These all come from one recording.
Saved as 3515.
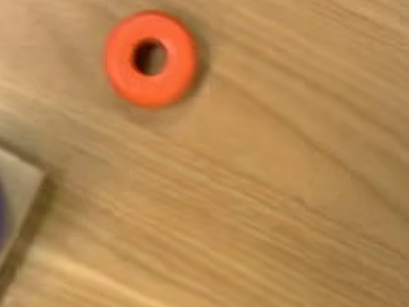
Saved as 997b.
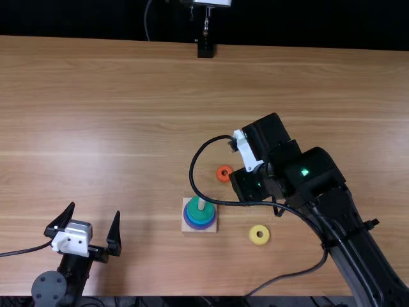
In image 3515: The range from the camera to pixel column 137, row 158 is 28.6 centimeters.
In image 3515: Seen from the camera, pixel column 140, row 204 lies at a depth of 28.7 centimeters.
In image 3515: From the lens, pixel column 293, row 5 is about 29.3 centimeters away.
